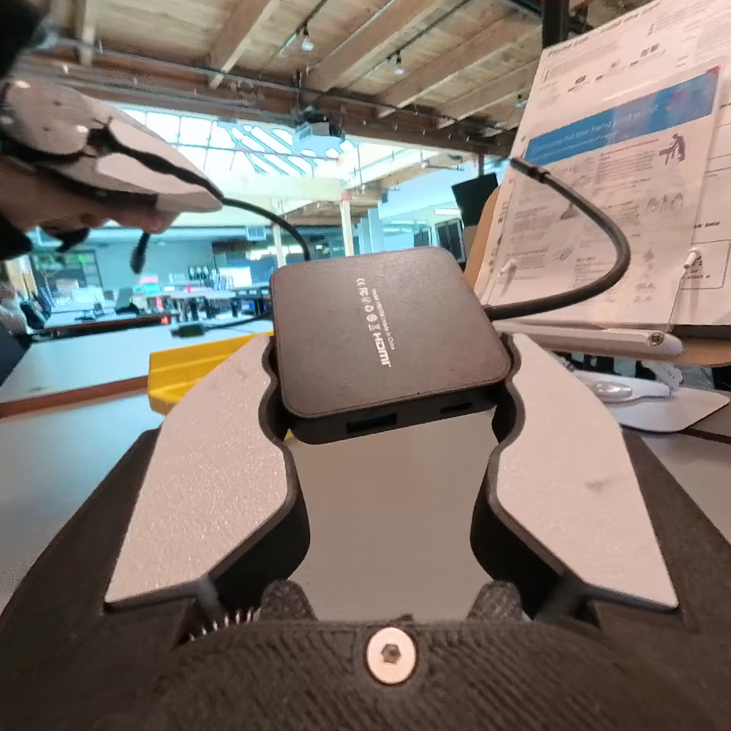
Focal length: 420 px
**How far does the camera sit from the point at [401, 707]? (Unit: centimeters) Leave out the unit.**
4.6

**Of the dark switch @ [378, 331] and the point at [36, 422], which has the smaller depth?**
dark switch @ [378, 331]

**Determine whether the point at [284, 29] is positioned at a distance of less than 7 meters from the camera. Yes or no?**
Yes.

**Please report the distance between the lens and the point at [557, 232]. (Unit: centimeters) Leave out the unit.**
47.8

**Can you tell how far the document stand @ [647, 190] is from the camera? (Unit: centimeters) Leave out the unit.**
40.9

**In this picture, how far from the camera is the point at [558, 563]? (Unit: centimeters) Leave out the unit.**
6.2

